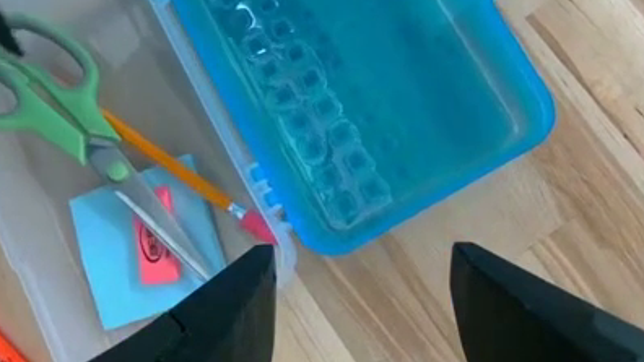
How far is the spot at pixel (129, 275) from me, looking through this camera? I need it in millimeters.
288 millimeters or so.
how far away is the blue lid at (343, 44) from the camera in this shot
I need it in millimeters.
It's about 292 millimeters away.
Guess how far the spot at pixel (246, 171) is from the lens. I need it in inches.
Approximately 9.9 inches.
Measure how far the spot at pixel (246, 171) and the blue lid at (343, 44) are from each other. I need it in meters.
Roughly 0.095 meters in a straight line.
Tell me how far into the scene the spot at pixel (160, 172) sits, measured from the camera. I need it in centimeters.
The camera is 29.3 centimeters from the spot at pixel (160, 172).
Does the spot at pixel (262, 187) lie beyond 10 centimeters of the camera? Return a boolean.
true
